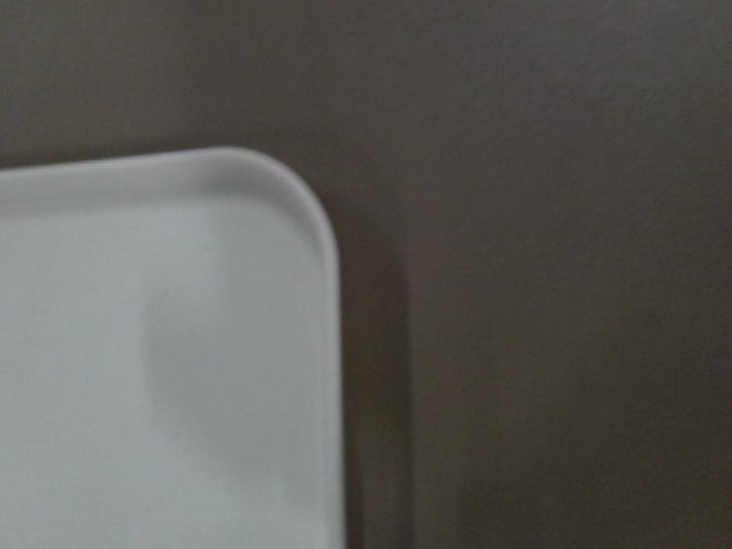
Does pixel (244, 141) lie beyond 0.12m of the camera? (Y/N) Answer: Y.
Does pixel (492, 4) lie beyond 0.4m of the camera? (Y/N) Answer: N.
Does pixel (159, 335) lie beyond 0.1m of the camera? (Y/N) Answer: Y.
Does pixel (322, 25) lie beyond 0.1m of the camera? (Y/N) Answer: Y.
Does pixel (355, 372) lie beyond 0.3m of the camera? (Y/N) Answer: N.
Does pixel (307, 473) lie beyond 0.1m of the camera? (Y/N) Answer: Y.
